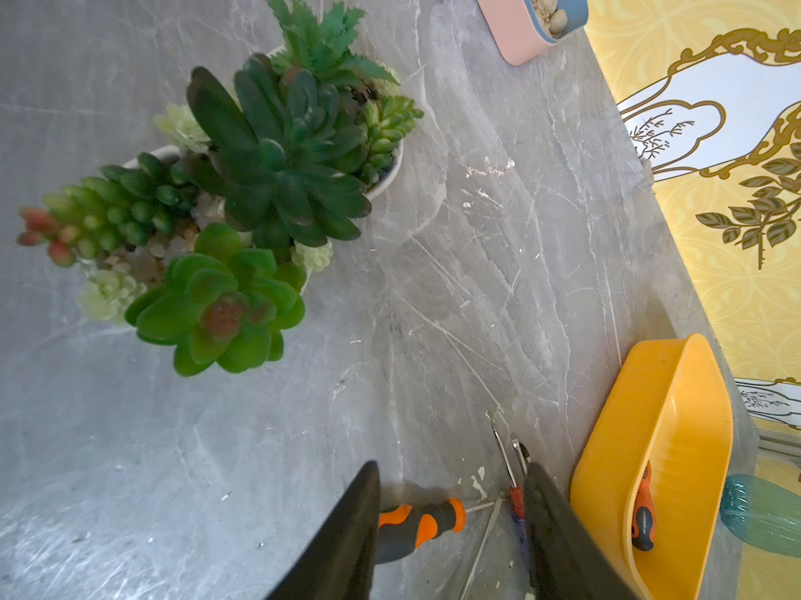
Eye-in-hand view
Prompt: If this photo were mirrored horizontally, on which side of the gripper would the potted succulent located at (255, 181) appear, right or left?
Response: Right

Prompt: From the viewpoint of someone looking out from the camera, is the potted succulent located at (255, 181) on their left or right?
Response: Left

